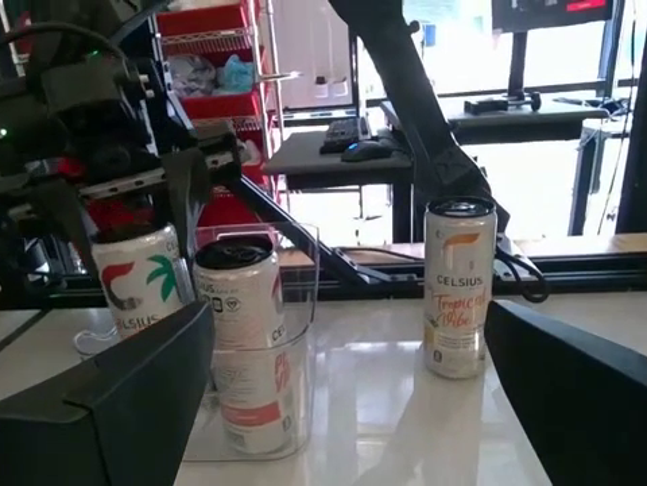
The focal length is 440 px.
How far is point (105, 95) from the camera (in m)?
0.28
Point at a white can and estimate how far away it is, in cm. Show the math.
Position in the image: (136, 254)
Edge pixels: (104, 288), (176, 266)
Size in the image = sqrt((176 - 104)^2 + (288 - 266)^2) = 75 px
True size: about 4.7 cm
Depth = focal length * true size / size in the image = 440 * 4.7 / 75 = 27.6 cm
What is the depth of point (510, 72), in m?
1.34
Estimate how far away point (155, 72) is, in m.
0.47
